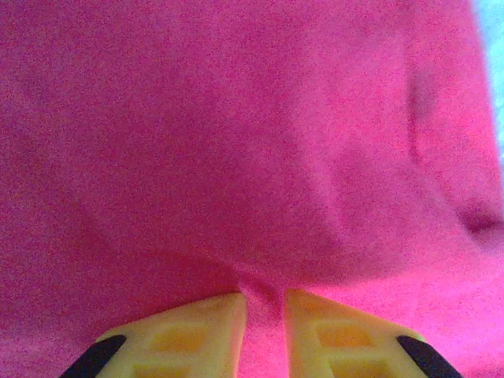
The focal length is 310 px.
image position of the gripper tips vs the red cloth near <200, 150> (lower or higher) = lower
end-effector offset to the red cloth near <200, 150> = left 1.3 cm, up 5.0 cm and back 0.4 cm
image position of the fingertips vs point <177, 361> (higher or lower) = higher
